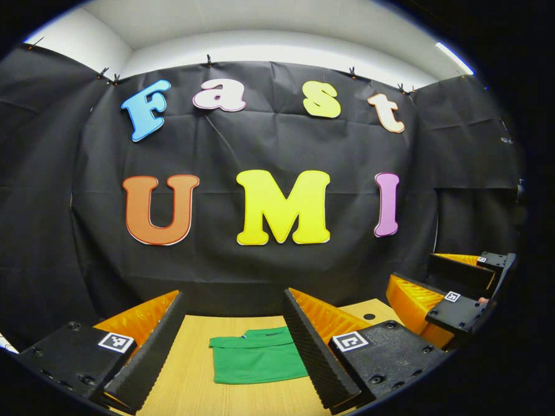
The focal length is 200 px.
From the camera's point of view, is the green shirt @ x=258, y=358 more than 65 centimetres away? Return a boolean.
False
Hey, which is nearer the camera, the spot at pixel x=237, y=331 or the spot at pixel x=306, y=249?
spot at pixel x=237, y=331
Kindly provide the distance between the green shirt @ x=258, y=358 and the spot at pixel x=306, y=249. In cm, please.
44.8
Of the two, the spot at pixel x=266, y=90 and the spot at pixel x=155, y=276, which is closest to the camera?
spot at pixel x=155, y=276
